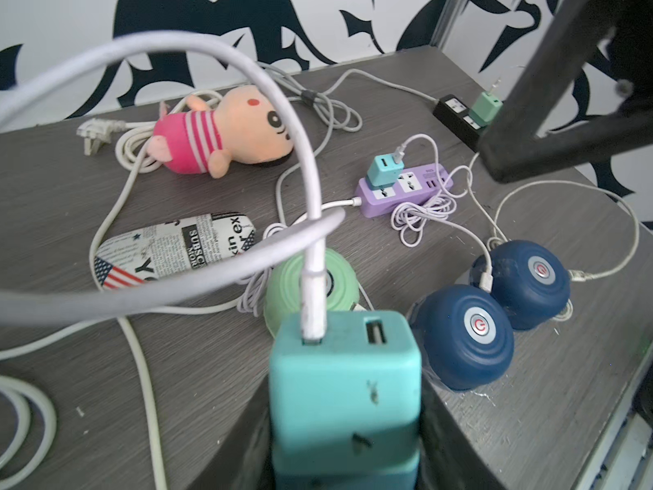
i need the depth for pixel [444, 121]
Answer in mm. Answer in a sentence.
In camera coordinates, pixel [444, 121] has a depth of 552 mm.

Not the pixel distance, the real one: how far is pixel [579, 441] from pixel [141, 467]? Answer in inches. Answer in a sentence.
The vector from pixel [579, 441] to pixel [141, 467] has a length of 18 in.

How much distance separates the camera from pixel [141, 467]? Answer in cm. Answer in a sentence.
From the viewpoint of this photo, pixel [141, 467] is 25 cm away.

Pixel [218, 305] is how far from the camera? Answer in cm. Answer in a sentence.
Looking through the camera, pixel [218, 305] is about 32 cm away.

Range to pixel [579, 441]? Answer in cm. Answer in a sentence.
Along the camera's viewing axis, pixel [579, 441] is 31 cm out.

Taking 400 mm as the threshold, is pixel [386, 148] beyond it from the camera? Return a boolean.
True

